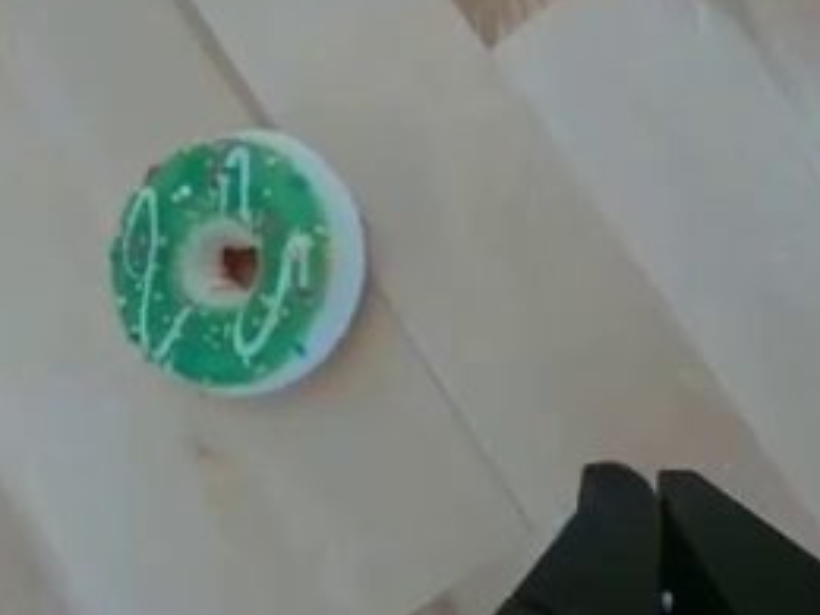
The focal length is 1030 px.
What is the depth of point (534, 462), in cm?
19.0
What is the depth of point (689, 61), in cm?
18.5
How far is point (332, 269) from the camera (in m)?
0.184
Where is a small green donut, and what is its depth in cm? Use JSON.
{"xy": [241, 228], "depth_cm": 19.0}
